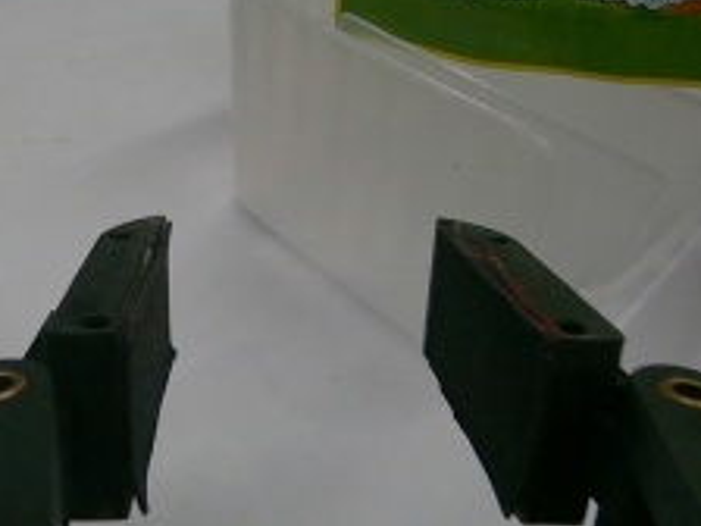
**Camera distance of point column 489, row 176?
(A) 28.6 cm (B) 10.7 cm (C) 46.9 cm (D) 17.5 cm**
(D)

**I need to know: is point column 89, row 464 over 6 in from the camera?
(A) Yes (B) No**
(B)

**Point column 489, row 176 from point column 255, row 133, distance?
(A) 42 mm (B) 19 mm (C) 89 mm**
(C)

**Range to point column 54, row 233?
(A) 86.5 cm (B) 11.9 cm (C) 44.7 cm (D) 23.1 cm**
(D)

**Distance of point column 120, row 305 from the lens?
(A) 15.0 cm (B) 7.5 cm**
(B)

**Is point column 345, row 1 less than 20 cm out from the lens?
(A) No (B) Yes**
(A)

